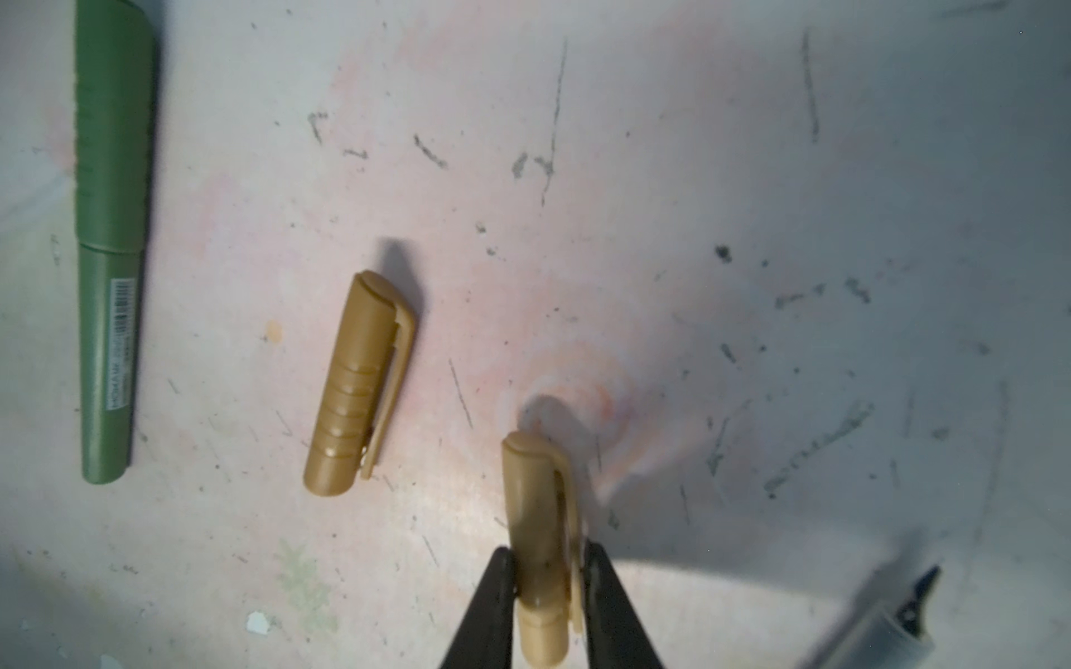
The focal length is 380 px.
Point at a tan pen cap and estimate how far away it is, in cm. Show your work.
Position in the image: (377, 328)
Endpoints: (335, 494), (389, 282)
Apparent span = √((389 − 335)² + (494 − 282)²) = 219 px
True span ≈ 5.7 cm
Depth = focal length × true span / apparent span = 380 × 5.7 / 219 = 9.9 cm
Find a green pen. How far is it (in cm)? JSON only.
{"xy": [113, 31], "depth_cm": 9.0}
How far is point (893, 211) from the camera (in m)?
0.07
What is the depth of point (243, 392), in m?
0.12
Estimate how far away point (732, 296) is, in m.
0.08
